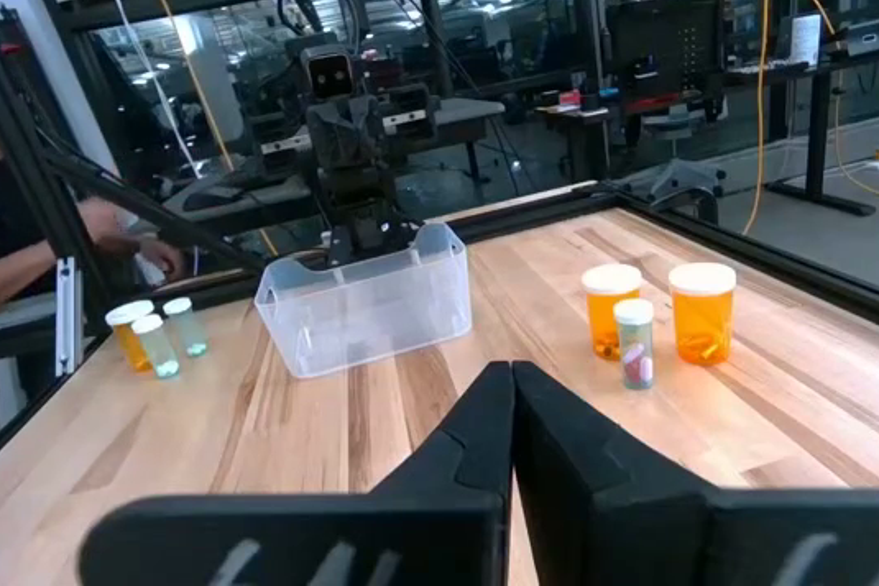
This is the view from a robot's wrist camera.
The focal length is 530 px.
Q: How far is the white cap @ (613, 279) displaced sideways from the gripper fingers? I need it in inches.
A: Right: 4.0 in.
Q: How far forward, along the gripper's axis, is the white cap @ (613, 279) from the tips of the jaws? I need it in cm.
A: ~29.1 cm.
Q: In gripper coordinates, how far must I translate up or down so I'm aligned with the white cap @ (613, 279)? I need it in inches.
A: Down: 3.2 in.
